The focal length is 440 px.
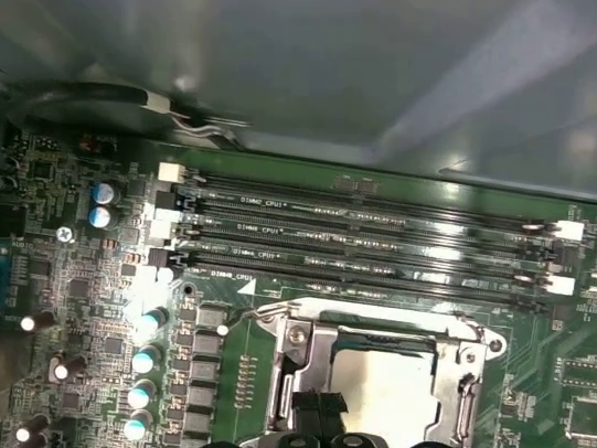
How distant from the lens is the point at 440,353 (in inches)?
6.76

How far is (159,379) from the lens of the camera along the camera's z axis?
17.2 cm

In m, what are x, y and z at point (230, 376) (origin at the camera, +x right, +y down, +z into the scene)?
(-0.028, 0.062, 0.174)

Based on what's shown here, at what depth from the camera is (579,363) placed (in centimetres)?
18.2

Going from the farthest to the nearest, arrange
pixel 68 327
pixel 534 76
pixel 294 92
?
pixel 68 327 > pixel 294 92 > pixel 534 76

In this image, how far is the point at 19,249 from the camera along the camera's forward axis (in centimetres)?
17.0

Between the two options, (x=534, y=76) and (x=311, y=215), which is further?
(x=311, y=215)

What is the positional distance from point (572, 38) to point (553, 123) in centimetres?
3.8

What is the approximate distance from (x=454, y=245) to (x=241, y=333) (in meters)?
0.093

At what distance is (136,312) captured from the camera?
17.2 centimetres

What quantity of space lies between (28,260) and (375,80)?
0.152 m

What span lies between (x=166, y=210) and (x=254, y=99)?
0.193 ft

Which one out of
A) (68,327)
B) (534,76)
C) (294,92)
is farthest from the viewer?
(68,327)

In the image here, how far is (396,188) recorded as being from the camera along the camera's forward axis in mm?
177

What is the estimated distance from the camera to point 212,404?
0.172 meters

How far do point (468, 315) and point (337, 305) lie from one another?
55mm

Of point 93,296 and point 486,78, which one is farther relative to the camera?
point 93,296

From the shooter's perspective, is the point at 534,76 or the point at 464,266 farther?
the point at 464,266

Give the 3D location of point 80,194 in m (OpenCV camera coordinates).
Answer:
(-0.087, -0.012, 0.171)

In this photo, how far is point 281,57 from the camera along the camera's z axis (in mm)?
90

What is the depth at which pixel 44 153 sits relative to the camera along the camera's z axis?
0.560ft

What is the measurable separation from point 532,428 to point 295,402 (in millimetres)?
109

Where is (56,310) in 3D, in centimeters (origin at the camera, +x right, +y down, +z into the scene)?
(-9.6, 3.5, 17.0)
